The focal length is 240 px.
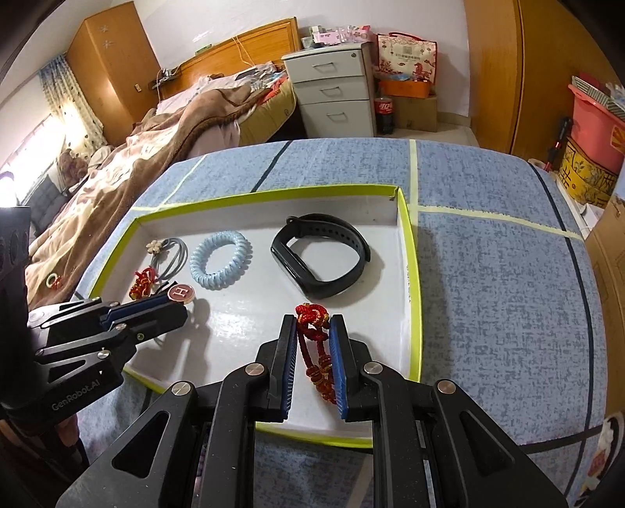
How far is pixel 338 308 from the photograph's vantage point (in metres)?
0.142

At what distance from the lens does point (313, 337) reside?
0.390 feet

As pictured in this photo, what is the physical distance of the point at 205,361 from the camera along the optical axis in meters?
0.138

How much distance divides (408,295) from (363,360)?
5.3cm

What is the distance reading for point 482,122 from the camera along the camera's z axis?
34.18 inches

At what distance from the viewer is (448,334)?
4.58 inches

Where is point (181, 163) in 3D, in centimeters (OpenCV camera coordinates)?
(-23.3, -17.9, 36.3)

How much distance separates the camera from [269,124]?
968 mm

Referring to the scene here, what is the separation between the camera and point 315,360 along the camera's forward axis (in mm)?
124

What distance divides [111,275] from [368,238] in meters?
0.258

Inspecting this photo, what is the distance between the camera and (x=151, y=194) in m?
0.319

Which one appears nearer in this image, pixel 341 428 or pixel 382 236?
pixel 341 428

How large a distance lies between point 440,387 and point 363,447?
0.126 ft

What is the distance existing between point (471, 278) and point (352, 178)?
0.448ft

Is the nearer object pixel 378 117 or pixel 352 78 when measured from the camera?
pixel 352 78

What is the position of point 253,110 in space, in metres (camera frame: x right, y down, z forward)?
(-0.252, -0.664, 0.878)

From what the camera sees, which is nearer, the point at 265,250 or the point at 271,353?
the point at 271,353
